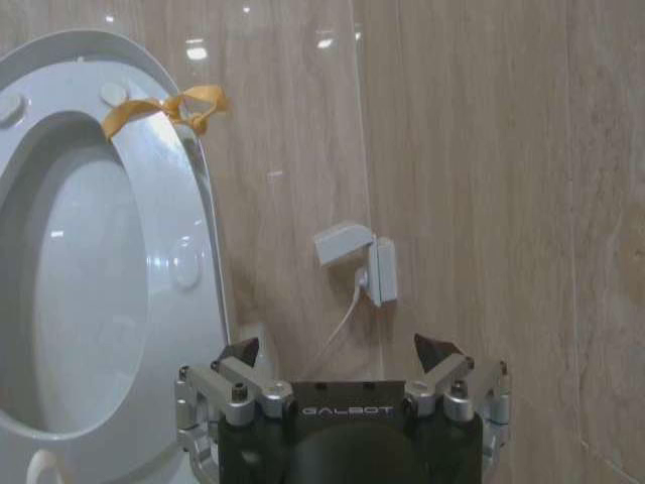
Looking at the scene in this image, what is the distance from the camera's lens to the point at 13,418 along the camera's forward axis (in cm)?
38.9

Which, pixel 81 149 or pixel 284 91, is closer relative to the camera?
pixel 81 149

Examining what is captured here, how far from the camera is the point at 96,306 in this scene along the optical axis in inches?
17.69

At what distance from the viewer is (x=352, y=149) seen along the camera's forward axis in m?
0.798

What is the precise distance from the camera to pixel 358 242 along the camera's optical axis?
0.657m

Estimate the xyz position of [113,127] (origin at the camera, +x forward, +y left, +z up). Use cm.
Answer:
(42.6, 28.2, 11.6)

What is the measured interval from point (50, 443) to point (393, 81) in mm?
622

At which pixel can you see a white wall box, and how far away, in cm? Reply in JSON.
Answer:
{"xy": [387, 270], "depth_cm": 65.4}

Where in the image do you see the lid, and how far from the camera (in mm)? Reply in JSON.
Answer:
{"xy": [150, 182], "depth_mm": 417}

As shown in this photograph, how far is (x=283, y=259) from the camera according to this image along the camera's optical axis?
2.616 ft

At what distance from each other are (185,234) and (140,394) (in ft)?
0.492

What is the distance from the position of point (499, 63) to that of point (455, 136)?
0.306ft

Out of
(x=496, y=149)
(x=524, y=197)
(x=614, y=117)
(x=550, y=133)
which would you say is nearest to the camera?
(x=614, y=117)

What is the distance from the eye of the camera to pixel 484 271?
370 mm

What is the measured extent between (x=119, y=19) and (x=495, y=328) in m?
0.850

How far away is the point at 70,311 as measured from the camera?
17.59 inches

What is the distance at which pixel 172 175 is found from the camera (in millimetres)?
420

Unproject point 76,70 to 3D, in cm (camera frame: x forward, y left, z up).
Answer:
(45.0, 35.0, 18.3)

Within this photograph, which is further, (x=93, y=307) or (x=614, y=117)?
(x=93, y=307)
